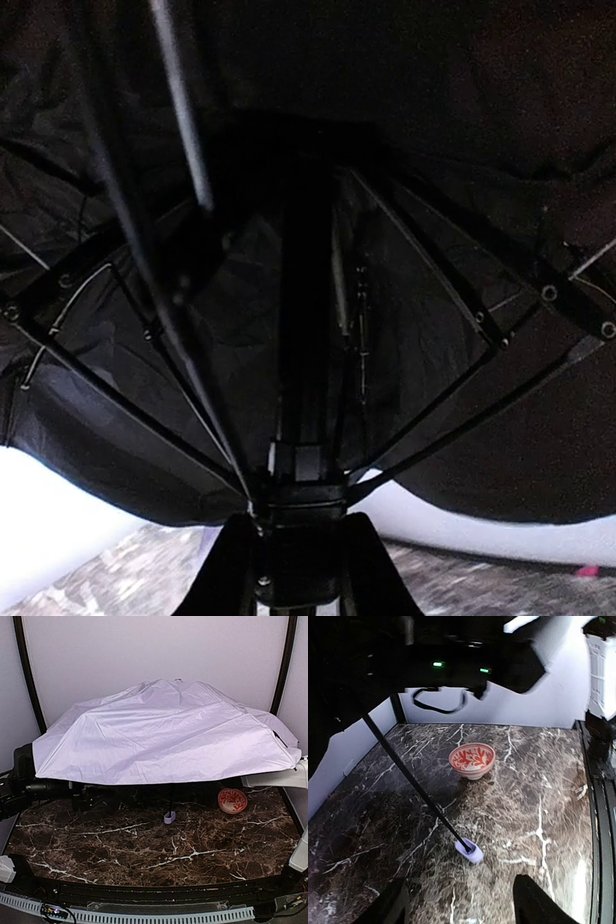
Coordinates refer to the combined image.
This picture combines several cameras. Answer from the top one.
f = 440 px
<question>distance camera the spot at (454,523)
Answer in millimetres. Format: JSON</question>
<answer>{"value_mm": 491}</answer>
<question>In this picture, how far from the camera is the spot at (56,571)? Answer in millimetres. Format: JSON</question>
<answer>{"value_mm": 572}</answer>
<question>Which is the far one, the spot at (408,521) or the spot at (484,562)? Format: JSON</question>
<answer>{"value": "spot at (408,521)"}</answer>
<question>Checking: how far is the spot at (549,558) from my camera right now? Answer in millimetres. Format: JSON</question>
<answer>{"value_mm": 420}</answer>
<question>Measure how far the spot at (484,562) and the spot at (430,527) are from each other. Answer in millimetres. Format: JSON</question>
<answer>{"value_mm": 89}</answer>
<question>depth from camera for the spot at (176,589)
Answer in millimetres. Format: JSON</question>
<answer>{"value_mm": 505}</answer>
